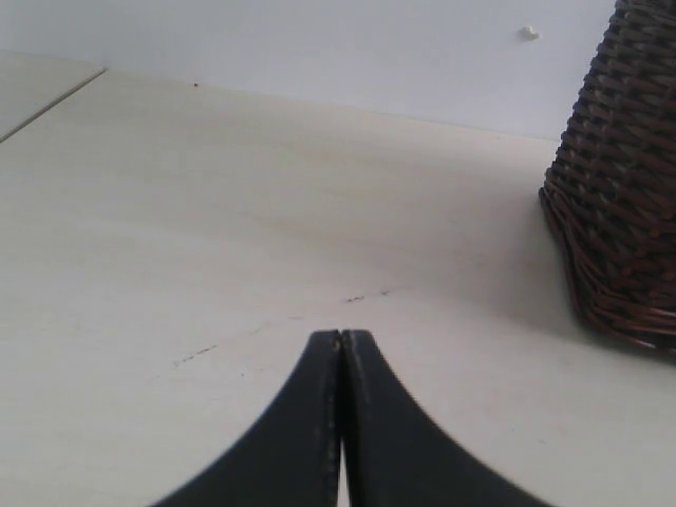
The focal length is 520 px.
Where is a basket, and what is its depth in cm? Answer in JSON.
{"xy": [623, 180], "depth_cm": 35.3}
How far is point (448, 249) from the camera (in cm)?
43.7
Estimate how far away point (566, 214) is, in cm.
43.8
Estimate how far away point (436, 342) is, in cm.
35.1
